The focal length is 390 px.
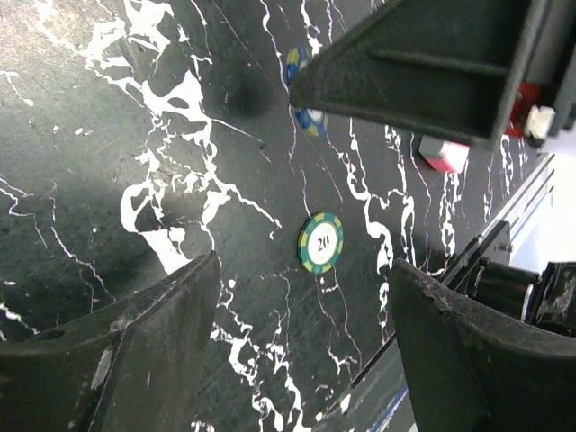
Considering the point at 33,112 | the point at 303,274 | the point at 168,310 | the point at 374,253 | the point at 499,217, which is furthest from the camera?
the point at 499,217

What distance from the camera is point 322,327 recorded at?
269 millimetres

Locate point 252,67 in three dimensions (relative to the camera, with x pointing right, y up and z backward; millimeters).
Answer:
(-18, 75, -198)

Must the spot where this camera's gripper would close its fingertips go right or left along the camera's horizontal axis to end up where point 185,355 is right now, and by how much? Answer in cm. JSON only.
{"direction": "left", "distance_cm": 3.4}

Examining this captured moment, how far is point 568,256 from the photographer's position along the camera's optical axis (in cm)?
63.9

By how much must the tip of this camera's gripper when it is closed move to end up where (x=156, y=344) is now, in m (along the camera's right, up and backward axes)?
(-0.036, -0.011, 0.057)

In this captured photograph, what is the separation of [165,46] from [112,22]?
0.02m

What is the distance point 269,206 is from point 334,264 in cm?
7.4

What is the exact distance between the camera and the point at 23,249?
14.5cm

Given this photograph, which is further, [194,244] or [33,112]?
[194,244]

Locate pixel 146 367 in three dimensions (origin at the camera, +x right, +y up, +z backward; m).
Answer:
(-0.031, -0.033, -0.086)

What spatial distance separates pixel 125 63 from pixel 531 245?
621mm

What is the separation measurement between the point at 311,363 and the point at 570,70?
223 mm

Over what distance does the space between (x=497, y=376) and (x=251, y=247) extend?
0.16 m

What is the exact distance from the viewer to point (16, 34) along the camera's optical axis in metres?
0.13

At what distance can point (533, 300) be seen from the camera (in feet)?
1.26

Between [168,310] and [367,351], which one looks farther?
[367,351]

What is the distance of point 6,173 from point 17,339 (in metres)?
0.06

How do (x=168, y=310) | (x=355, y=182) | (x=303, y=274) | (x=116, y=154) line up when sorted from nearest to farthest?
(x=168, y=310), (x=116, y=154), (x=303, y=274), (x=355, y=182)

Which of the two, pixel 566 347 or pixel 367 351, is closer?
pixel 566 347

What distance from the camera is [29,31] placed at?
136mm

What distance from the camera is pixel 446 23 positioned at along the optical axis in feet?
0.41

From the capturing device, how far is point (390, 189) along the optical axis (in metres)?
0.30

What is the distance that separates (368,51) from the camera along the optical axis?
13.8 centimetres

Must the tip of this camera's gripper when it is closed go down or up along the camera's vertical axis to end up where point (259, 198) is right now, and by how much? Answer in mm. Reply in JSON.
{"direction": "up", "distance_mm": 29}

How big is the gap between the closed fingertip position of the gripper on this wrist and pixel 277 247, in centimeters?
8.0

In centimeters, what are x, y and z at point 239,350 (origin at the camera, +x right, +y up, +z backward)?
(-2.7, -7.6, -22.1)
